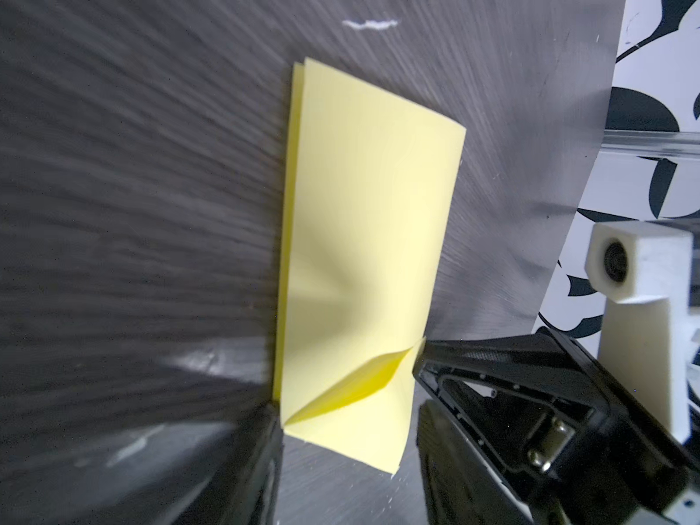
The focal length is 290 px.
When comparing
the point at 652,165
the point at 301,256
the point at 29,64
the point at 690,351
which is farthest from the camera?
the point at 652,165

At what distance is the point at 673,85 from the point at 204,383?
744 mm

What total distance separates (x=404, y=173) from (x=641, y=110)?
0.699 m

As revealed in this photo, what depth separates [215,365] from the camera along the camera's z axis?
7.7 cm

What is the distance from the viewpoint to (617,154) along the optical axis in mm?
611

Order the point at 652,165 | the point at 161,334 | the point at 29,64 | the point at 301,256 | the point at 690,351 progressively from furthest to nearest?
the point at 652,165, the point at 690,351, the point at 301,256, the point at 161,334, the point at 29,64

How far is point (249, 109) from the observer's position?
2.47 inches

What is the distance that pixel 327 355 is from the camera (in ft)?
0.352

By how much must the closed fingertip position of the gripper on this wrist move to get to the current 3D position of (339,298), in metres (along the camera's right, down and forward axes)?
(-0.002, -0.036, 0.006)

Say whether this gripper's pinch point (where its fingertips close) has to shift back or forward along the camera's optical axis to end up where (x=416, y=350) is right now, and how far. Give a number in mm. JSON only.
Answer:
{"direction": "forward", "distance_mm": 64}

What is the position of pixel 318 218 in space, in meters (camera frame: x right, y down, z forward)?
(-0.009, -0.012, 0.085)

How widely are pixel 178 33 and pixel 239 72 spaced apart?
0.012 m

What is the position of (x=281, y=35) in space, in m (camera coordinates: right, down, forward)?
(-0.015, -0.047, 0.063)

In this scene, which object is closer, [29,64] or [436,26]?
[29,64]

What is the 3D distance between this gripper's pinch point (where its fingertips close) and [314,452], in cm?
4.2

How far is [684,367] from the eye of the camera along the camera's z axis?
117 millimetres

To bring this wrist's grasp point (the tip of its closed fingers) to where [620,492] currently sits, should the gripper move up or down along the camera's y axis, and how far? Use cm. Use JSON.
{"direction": "down", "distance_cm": 3.8}

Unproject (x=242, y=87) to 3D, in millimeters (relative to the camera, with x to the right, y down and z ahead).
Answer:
(-23, -35, 60)

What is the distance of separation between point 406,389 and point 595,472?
0.083 metres

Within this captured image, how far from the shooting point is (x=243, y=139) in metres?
0.064

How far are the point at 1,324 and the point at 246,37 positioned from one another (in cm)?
6.3

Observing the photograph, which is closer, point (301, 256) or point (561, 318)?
point (301, 256)

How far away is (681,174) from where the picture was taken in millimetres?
564

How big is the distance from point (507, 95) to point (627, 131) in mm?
643

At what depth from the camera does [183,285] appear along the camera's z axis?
0.211 ft

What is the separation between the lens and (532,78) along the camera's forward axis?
186mm
